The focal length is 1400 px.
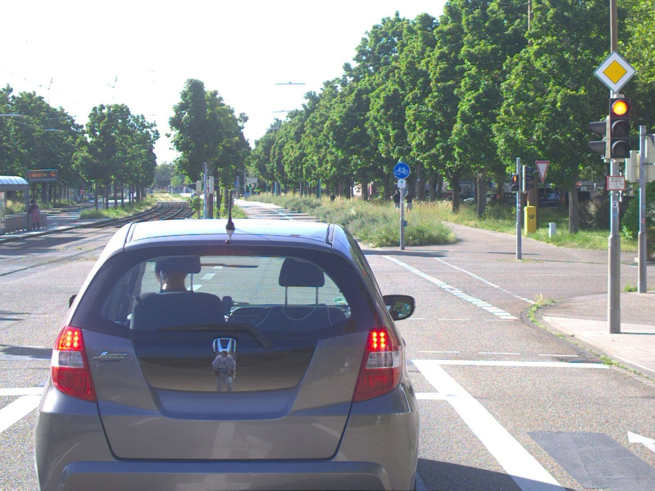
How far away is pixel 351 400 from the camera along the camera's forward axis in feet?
18.9

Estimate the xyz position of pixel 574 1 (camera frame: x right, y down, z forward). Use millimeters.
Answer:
(9478, -9317, 53814)

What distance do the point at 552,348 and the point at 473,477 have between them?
29.7 ft

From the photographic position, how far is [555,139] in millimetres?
55339

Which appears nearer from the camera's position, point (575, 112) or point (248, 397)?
point (248, 397)

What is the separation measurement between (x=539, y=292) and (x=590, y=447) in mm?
19201

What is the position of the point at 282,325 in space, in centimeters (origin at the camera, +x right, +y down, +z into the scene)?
(-23, 41, 716)

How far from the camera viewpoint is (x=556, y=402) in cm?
1212

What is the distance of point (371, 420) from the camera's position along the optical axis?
5753mm

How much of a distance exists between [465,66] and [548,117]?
24411 millimetres

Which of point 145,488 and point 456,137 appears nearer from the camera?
point 145,488

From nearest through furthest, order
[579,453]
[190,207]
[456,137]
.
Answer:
1. [579,453]
2. [190,207]
3. [456,137]

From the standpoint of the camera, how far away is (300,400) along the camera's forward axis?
5.73 m

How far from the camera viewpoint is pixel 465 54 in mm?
76813

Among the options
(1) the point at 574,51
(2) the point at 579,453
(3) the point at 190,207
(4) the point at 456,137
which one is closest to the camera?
(2) the point at 579,453

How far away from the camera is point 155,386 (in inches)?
227

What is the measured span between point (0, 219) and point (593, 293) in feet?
148

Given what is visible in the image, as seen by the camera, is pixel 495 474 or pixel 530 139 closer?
pixel 495 474

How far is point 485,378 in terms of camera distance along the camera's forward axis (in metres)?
13.8

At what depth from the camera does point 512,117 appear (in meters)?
54.9

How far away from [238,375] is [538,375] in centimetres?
896

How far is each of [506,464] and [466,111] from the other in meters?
67.1

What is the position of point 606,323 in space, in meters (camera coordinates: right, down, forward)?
(4.16, 1.16, 20.98)
